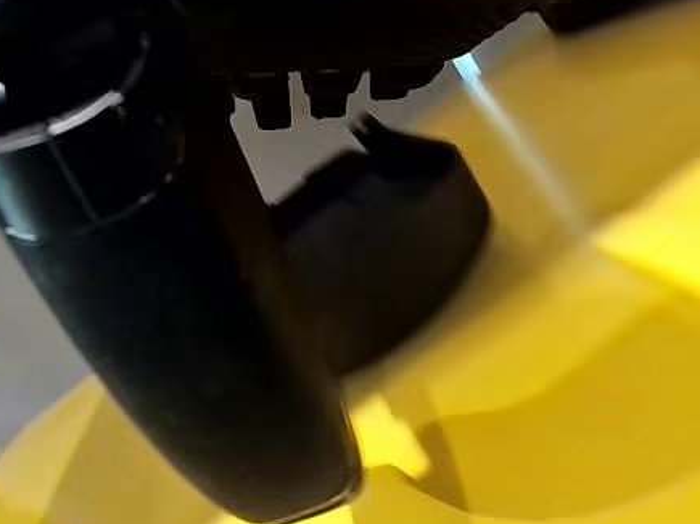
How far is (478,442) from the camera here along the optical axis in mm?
114

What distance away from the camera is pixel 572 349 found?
119mm

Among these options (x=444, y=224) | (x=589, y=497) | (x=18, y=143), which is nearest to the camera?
(x=18, y=143)

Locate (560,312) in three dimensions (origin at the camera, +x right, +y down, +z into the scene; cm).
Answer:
(5.1, 1.2, 12.9)

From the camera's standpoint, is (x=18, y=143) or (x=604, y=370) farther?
(x=604, y=370)

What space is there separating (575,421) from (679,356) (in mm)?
24

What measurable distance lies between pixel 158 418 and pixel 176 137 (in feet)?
0.122

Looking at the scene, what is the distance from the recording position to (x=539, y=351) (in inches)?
4.87

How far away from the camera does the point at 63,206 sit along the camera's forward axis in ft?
0.159

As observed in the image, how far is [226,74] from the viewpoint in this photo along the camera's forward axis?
0.063m

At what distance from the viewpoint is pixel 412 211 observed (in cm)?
17.0

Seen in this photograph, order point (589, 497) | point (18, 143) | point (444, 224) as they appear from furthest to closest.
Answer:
point (444, 224) > point (589, 497) > point (18, 143)

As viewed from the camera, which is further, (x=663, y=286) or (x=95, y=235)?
(x=663, y=286)

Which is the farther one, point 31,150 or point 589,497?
point 589,497

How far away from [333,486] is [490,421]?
0.051 m

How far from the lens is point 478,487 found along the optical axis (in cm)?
10.6

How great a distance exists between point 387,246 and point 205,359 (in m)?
0.113

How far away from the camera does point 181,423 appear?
0.063 meters

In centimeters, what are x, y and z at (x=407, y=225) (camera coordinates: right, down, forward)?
(1.9, -1.2, 16.7)

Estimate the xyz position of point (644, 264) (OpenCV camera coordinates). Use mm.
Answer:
(69, 0, 127)

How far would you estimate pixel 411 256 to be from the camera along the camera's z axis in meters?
0.161

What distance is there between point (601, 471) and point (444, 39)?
81mm
